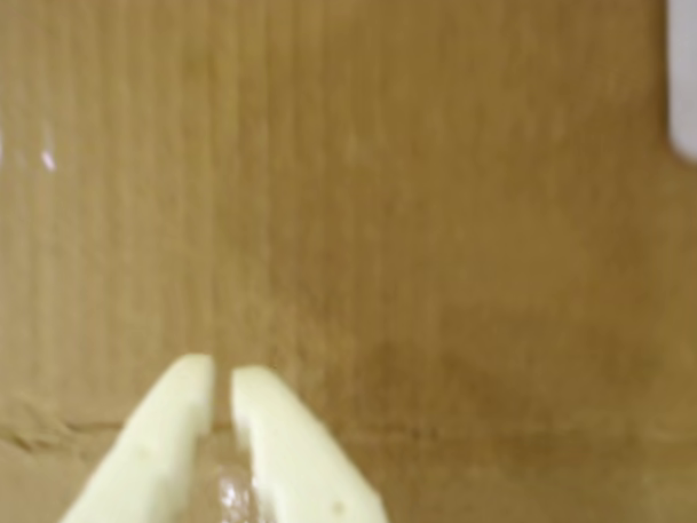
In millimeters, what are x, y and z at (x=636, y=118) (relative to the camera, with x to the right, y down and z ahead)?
(51, -25, 173)

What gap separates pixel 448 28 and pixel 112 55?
60mm

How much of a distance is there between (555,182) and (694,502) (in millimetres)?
61

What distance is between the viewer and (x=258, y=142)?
0.178 meters

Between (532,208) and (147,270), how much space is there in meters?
0.071

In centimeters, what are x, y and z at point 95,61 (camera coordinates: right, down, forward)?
(-4.5, -3.6, 17.8)

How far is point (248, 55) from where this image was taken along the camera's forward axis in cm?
17.6

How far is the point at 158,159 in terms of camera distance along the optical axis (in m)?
0.179

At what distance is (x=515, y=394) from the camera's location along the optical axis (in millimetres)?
179

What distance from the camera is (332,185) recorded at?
178 millimetres

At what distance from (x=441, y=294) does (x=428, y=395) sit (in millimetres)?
19

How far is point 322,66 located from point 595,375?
0.074 m

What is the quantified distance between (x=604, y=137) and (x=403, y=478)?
7.2cm

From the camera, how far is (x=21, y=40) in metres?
0.179

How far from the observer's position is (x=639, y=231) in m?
0.174

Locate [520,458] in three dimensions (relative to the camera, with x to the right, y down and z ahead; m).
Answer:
(0.031, 0.036, 0.179)

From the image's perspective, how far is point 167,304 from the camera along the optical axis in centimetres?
18.4

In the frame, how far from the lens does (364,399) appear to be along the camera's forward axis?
0.606 feet
